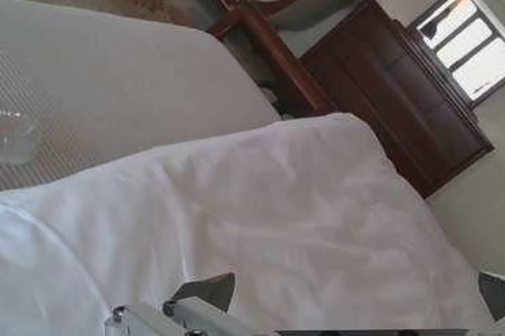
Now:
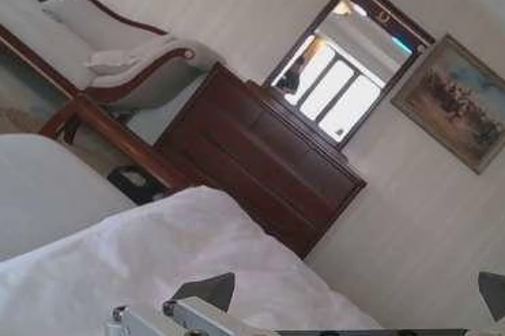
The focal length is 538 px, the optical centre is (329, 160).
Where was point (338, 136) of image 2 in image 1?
[473, 94]
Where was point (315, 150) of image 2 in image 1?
[448, 103]
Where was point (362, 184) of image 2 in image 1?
[489, 148]
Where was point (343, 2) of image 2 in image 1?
out of view
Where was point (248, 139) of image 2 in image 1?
[383, 79]
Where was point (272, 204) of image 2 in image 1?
[393, 148]
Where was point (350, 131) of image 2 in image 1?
[486, 92]
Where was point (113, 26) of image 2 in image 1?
out of view
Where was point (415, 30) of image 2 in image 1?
out of view
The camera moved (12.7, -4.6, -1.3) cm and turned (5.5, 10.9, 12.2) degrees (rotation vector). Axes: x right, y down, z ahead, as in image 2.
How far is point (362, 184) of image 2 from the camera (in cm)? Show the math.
Match in image 1: (489, 148)
Lens distortion: small
Corrected for the turn = (489, 148) rotated by (-5.5, -10.9, -12.2) degrees = (383, 177)
Disparity in x = 383 − 362 = 21 px
Pixels from centre = 383 − 329 = 54 px
Depth = (focal length × move right − pixels from centre × move ahead) / disparity = (538 × 12.7 − 54 × (-1.3)) / 21 = (6832.6 − (-70.2)) / 21 = 6902.8 / 21 = 328.7 cm
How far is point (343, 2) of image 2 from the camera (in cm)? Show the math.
Match in image 1: out of view, so can't triangulate
Depth by eye ≈ 362.3 cm
